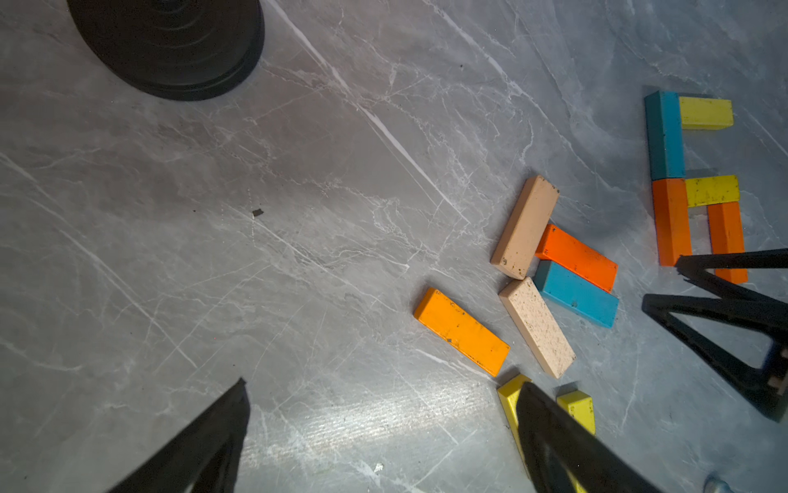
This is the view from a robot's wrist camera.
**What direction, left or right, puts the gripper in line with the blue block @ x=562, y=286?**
Right

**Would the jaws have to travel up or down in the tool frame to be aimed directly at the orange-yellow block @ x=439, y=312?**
Down

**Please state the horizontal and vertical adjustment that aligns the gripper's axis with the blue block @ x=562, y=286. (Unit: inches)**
Right: 6.4 inches; down: 2.4 inches

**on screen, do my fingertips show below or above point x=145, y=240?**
Below

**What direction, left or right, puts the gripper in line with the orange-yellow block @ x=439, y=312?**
Right

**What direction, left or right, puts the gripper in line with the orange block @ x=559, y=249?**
Right

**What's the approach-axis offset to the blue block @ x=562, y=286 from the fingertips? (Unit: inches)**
About 5.8 inches

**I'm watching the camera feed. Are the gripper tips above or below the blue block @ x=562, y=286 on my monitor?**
Below

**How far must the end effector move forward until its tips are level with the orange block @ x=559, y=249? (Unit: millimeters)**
About 163 millimeters

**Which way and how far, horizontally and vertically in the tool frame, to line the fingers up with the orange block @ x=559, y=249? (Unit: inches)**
Right: 6.4 inches; down: 1.3 inches

